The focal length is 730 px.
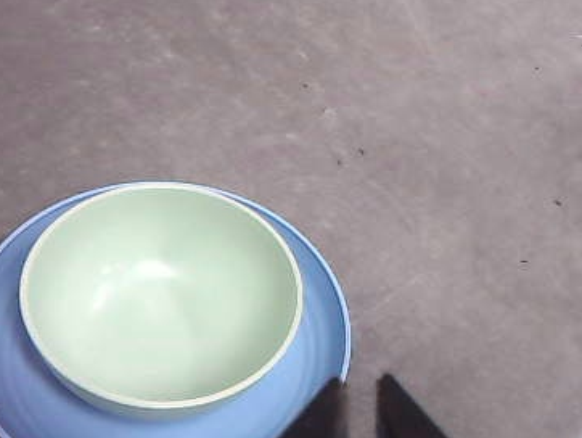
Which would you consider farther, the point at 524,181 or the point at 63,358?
the point at 524,181

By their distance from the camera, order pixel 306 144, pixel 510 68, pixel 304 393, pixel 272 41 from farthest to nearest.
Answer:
pixel 510 68 → pixel 272 41 → pixel 306 144 → pixel 304 393

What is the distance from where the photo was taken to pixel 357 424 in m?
0.41

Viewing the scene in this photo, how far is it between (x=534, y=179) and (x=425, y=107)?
11.1cm

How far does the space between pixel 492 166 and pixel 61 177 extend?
12.85 inches

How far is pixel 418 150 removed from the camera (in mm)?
579

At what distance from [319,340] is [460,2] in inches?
18.18

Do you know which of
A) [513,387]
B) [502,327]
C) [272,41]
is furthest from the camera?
[272,41]

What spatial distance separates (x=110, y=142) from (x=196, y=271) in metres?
0.13

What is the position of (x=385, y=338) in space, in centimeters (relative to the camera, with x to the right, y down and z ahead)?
(5.9, 7.5, 45.4)

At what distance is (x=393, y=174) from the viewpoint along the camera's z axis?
553 millimetres

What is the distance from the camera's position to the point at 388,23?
27.19 inches

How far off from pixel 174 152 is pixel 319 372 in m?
0.20

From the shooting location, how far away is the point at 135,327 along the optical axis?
420 mm

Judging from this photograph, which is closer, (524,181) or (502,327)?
(502,327)

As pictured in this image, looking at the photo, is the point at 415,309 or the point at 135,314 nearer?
the point at 135,314

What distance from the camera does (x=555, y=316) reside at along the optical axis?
1.620 ft

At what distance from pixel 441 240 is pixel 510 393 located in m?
0.12

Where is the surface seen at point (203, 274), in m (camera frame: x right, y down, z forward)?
(-0.052, 0.033, 0.440)

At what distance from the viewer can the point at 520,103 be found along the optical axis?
65.3 cm

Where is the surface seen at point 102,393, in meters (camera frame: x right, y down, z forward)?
(-0.085, 0.079, 0.341)

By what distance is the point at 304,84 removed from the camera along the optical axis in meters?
0.60

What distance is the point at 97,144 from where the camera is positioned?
1.680ft
